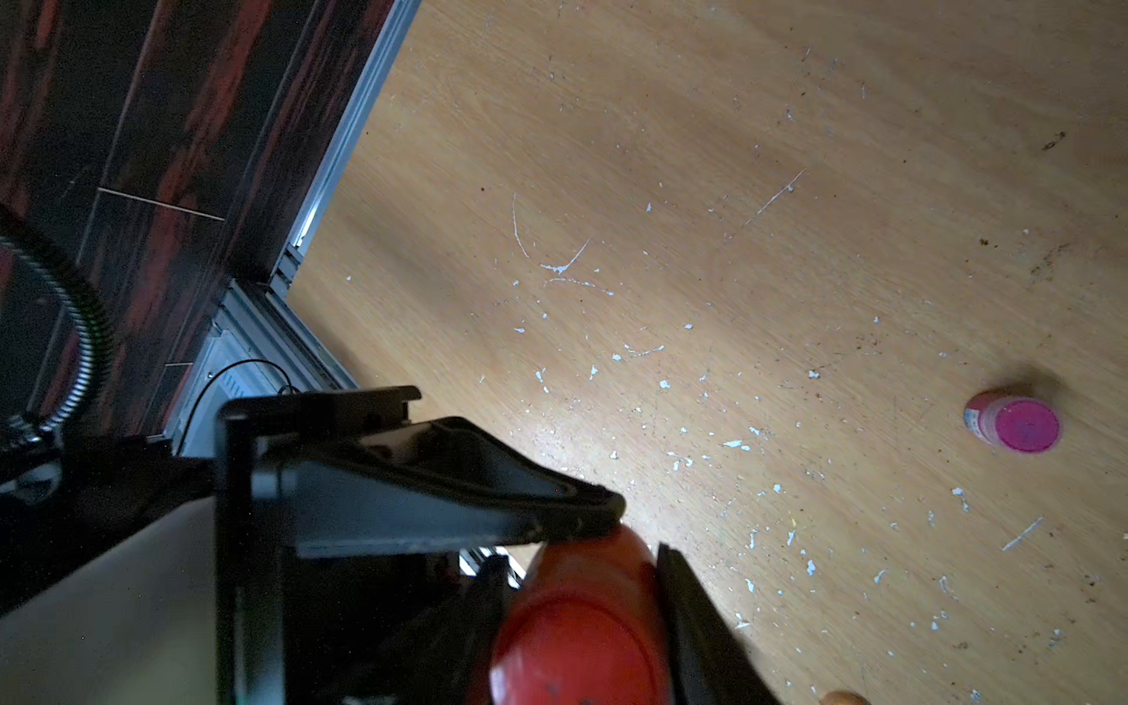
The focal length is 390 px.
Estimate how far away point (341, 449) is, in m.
0.101
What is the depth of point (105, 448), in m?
0.165
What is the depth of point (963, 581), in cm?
28.0
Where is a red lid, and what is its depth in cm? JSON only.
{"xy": [1028, 427], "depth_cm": 24.0}
